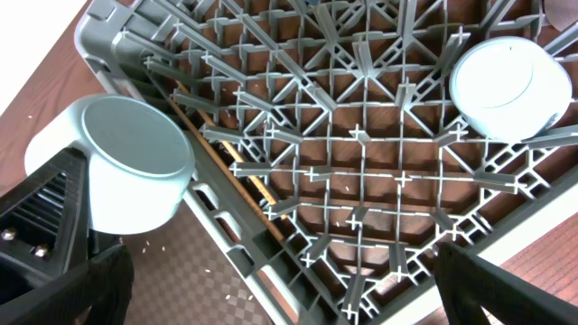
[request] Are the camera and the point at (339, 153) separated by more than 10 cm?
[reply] Yes
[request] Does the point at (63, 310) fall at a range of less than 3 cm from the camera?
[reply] No
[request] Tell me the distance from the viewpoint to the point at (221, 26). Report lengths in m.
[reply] 0.380
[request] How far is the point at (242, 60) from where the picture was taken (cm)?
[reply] 36.5
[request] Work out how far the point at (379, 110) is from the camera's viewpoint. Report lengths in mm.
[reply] 318
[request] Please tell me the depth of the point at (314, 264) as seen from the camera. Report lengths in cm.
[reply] 34.2
